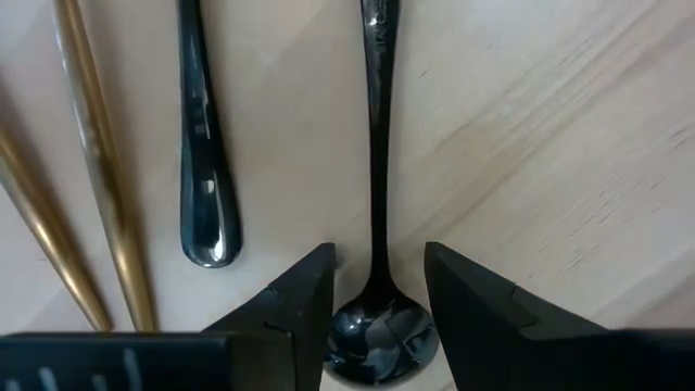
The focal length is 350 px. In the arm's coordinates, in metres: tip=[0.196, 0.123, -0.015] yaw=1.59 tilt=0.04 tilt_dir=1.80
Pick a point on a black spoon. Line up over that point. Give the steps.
Black spoon: pixel (378, 163)
Spot straight below the gripper: (382, 259)
Gap right in the picture ≈ -0.002 m
Gap up in the picture ≈ 0.032 m
Picture right, in the arm's axes = (cos(yaw), sin(yaw)) = (cos(1.59), sin(1.59)) = (-0.019, 1.000)
Picture up, in the arm's axes = (-sin(yaw), cos(yaw)) = (-1.000, -0.019)
Move = gap right × picture right + gap up × picture up = -0.002 × (-0.019, 1.000) + 0.032 × (-1.000, -0.019) = (-0.032, -0.003) m
Goal = tip + move = (0.196, 0.123) + (-0.032, -0.003) = (0.164, 0.120) m
Length of the move = √((-0.032)² + (-0.003)²) = 0.032 m
Lined up before moving (within 0.02 m)? 0.032 ≥ 0.02, so no
